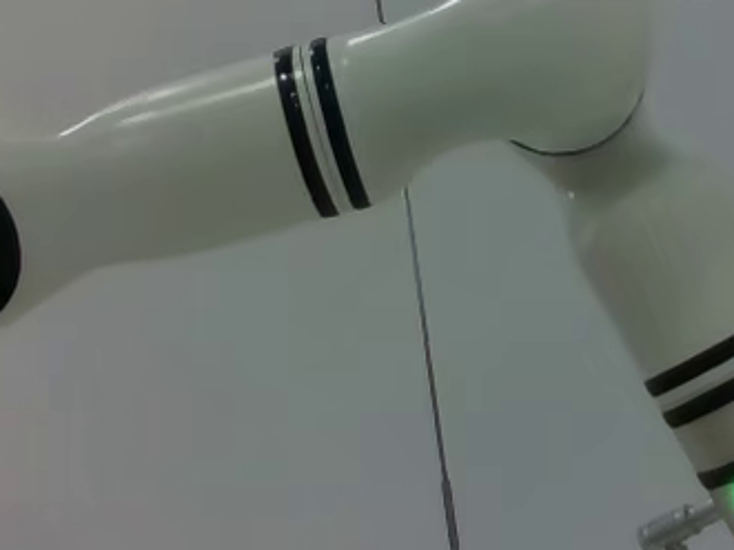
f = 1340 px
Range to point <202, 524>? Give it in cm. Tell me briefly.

Point <202, 524> lies at roughly 84.7 cm from the camera.

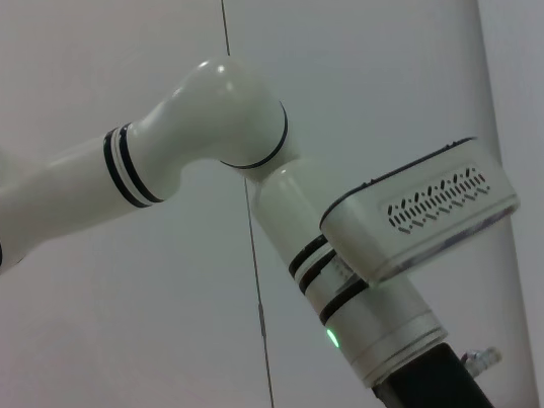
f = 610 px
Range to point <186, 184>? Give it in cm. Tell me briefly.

Point <186, 184> lies at roughly 84.6 cm from the camera.

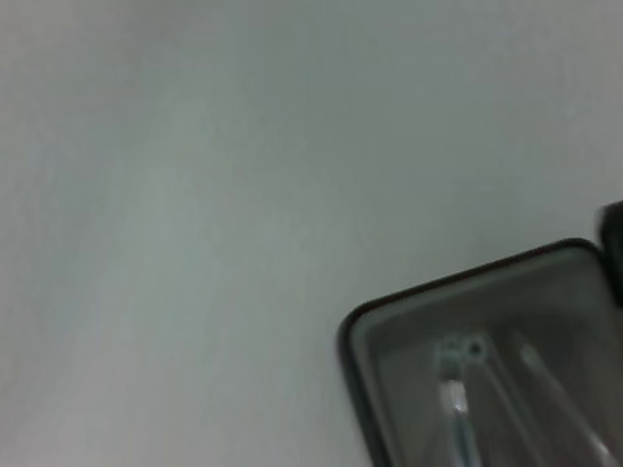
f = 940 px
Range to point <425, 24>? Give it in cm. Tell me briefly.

Point <425, 24> lies at roughly 27.6 cm from the camera.

